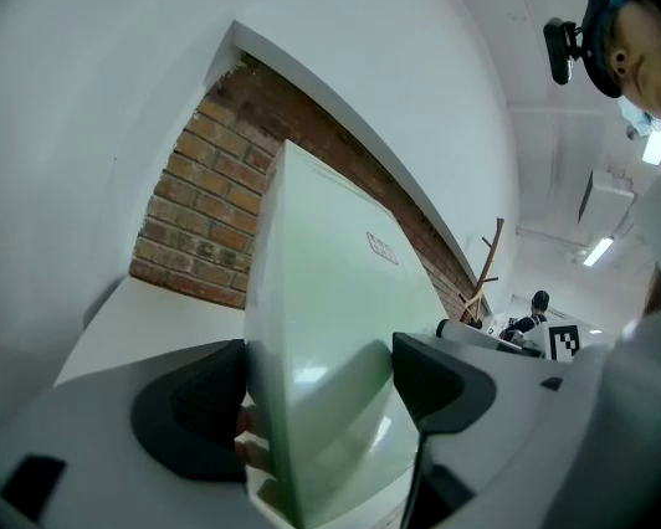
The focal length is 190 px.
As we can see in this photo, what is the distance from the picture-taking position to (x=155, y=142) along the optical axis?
24.4cm

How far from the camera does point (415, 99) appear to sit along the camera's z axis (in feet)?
1.55

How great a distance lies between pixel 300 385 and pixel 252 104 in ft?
1.94

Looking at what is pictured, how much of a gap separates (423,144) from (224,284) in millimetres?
804

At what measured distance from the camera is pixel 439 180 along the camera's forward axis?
2.199ft

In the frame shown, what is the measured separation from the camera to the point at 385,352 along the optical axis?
106mm

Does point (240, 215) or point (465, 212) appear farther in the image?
point (465, 212)

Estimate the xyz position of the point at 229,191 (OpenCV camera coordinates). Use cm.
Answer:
(-26.4, -18.8, 42.9)

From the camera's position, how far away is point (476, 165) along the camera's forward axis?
0.86 meters

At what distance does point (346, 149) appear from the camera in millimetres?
567

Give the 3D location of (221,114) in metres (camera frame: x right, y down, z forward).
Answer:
(-0.271, -0.376, 0.345)

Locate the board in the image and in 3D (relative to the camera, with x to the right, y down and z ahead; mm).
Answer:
(322,344), at (-3, 37, 84)

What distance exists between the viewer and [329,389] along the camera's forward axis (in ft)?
0.25

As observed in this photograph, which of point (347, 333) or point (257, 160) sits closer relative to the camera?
point (347, 333)

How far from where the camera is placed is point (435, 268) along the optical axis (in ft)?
3.90

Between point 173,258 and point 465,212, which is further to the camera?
point 465,212

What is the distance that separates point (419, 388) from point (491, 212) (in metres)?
1.77

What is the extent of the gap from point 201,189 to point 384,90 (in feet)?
1.90
